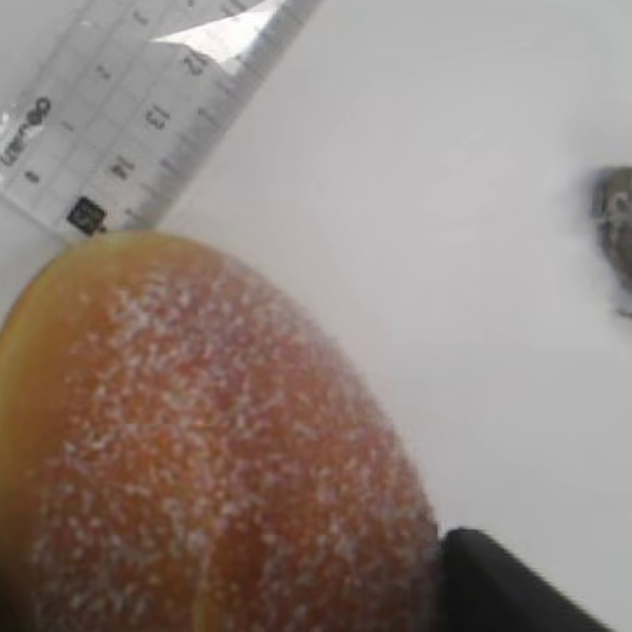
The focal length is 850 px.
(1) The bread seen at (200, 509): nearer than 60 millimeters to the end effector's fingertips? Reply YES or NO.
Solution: YES.
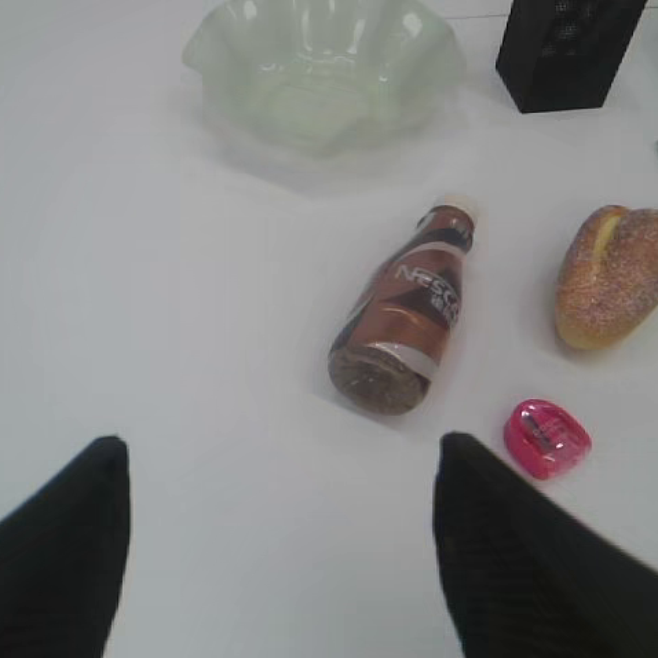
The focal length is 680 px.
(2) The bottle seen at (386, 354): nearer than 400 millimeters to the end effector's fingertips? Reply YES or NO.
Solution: YES.
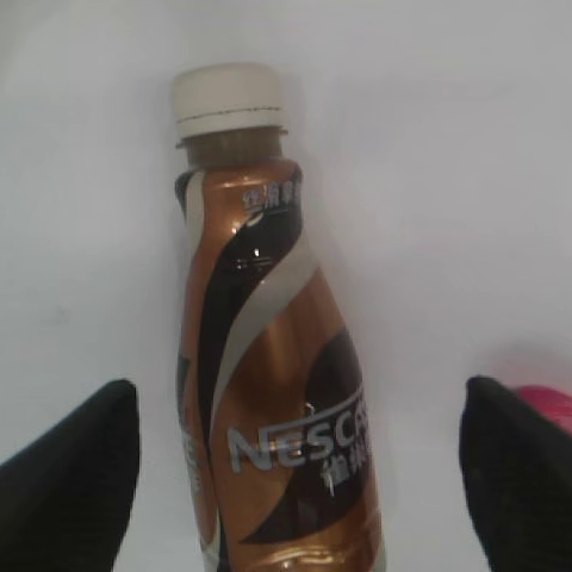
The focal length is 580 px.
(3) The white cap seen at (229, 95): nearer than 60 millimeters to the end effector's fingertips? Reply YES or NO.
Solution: NO.
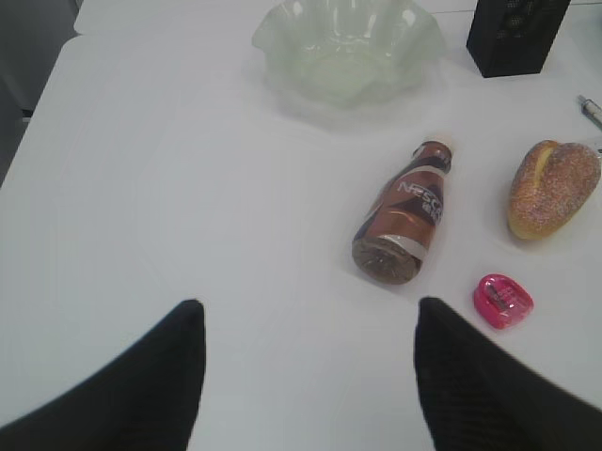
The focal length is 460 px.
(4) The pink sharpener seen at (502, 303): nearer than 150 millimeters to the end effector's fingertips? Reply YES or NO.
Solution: NO.
